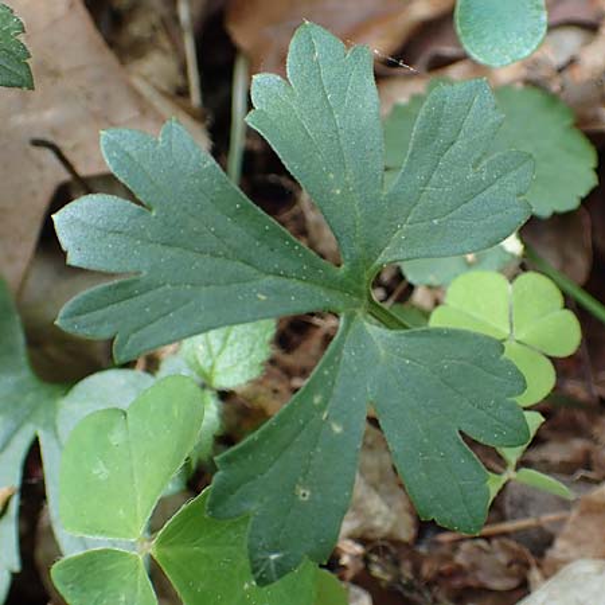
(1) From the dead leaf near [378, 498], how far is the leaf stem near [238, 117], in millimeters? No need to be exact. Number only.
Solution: 55
